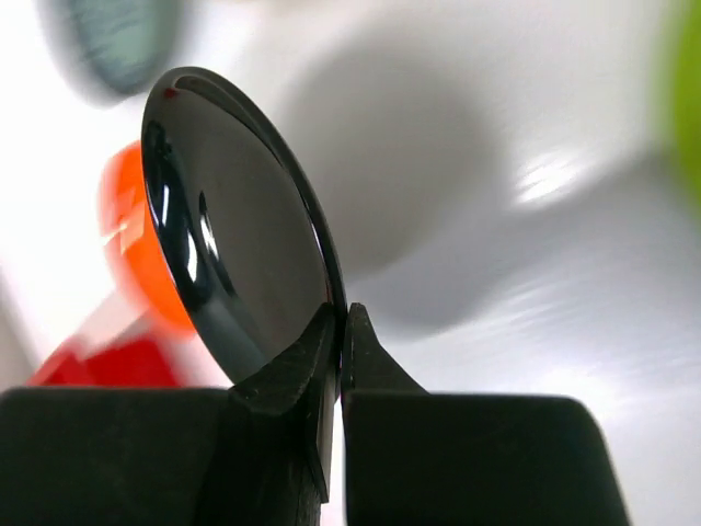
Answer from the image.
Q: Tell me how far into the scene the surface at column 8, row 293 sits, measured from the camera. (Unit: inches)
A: It's 27.6 in away.
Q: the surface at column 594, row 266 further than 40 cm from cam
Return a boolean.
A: false
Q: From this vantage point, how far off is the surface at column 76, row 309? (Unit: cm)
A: It's 53.4 cm away.
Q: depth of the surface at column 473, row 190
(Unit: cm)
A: 20.0 cm.
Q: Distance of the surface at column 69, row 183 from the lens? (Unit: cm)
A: 46.0 cm, roughly.
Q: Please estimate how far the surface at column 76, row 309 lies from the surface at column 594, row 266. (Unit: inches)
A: Roughly 22.8 in in a straight line.
